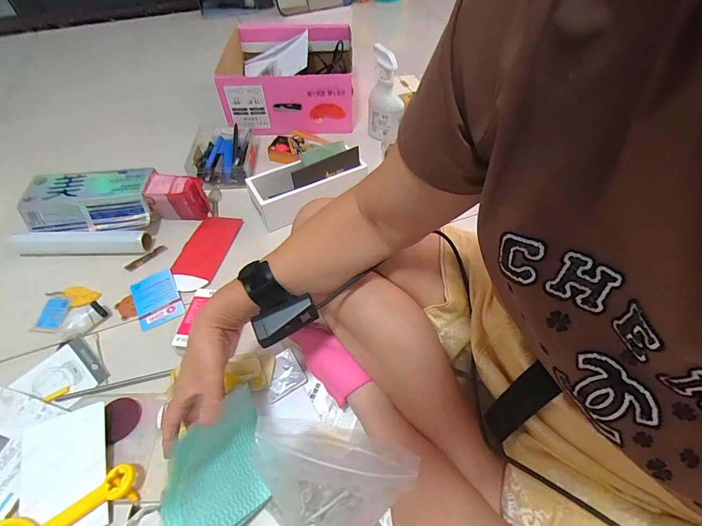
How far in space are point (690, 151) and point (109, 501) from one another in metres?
0.614

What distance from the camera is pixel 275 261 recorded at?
38.8 centimetres

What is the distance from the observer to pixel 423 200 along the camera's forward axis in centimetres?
30.1

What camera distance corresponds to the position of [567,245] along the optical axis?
211 mm

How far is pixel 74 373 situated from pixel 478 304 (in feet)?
1.965

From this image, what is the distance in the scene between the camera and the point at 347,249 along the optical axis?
379 mm

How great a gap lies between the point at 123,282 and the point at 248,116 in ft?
1.644

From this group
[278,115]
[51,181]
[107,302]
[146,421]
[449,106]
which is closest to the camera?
[449,106]

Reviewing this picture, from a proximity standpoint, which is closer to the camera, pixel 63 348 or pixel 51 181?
pixel 63 348

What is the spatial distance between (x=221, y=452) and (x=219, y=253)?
1.211 feet

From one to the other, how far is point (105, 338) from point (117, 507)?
0.250 metres

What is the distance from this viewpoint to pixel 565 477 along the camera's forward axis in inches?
12.76

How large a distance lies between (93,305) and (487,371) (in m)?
0.607

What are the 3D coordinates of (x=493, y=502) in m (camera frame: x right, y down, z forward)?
(0.151, 0.254, 0.369)

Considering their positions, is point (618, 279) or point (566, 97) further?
point (618, 279)

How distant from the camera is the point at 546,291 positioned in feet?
0.747

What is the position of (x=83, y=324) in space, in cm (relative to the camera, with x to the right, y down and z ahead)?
(-43.4, 9.9, 56.5)

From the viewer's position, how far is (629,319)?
0.628 feet

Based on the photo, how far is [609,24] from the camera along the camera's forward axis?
0.498 feet

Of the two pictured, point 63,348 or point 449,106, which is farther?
point 63,348

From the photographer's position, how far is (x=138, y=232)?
66.5 cm

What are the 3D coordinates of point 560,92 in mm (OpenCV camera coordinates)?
(105, -85, 174)

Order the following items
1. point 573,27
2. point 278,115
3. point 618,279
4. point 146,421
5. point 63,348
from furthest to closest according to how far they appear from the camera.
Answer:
point 278,115 → point 63,348 → point 146,421 → point 618,279 → point 573,27
